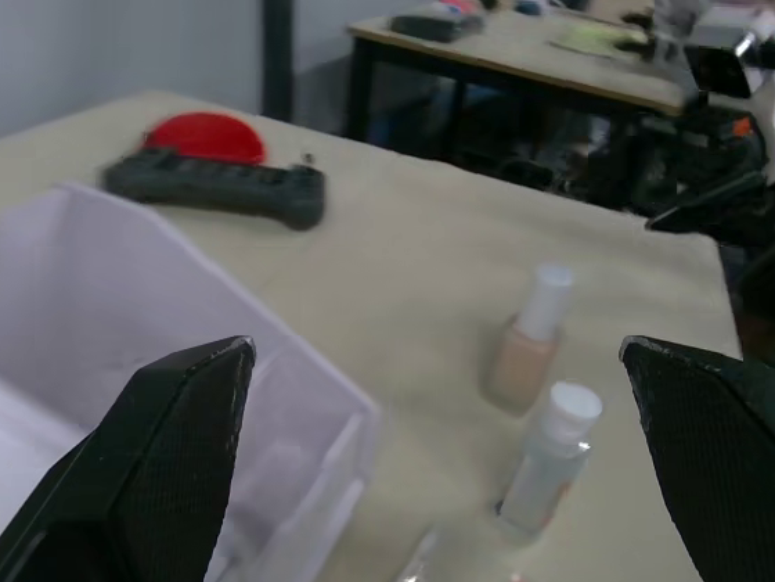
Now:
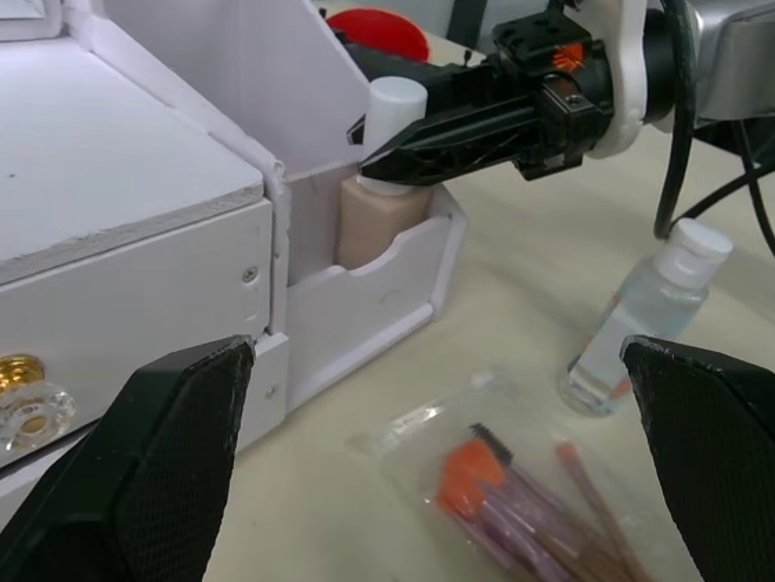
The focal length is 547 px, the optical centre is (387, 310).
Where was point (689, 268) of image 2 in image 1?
[585, 428]
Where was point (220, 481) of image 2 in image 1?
on the gripper
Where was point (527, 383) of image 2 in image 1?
[465, 528]
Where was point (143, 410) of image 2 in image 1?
on the gripper
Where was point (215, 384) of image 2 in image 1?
on the gripper
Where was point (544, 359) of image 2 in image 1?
[471, 495]
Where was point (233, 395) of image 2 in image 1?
on the gripper
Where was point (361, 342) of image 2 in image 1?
[312, 556]
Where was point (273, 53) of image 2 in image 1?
[139, 271]
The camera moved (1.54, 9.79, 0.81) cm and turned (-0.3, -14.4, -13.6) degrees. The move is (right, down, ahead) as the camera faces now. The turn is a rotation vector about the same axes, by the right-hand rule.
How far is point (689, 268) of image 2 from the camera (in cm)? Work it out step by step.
In image 1: (585, 428)
Lens distortion: small
With the camera's turn undone = (585, 428) rotated by (0.3, 14.4, 13.6) degrees = (718, 506)
Shift in y = 506 − 268 = 238 px
Pixels from centre = 506 − 310 = 196 px
Depth = (focal length × move down − pixels from centre × move ahead) / shift = (547 × 9.79 − 196 × 0.81) / 238 = (5355.13 − 158.76) / 238 = 5196.37 / 238 = 21.8 cm
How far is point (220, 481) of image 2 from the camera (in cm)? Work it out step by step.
In image 1: it moves with the camera, so can't triangulate
Depth by eye ≈ 8.3 cm
